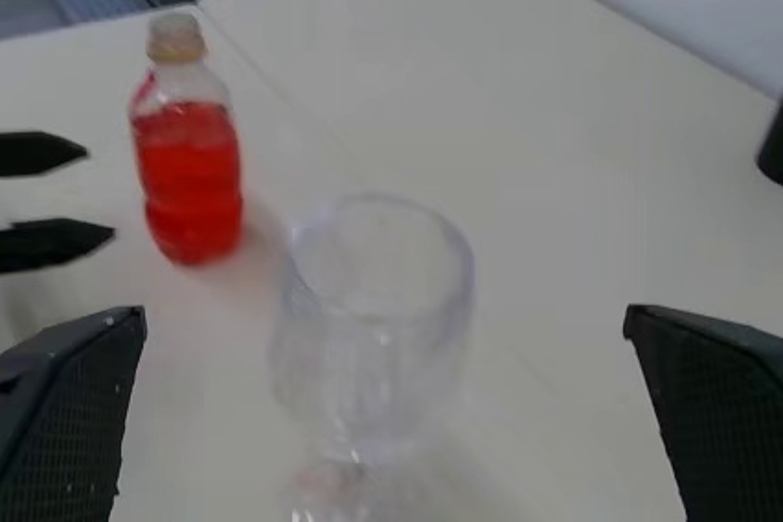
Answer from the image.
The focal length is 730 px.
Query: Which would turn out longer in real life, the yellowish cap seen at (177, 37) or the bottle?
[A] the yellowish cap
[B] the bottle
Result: B
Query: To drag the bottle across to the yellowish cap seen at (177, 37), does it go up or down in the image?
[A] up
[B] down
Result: A
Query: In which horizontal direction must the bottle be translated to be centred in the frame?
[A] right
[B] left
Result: A
